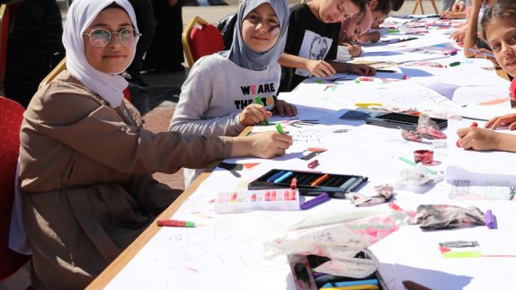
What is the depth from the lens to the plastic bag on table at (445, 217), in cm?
157.0
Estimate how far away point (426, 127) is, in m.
2.369
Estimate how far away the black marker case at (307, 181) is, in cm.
183.4
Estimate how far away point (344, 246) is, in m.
1.280
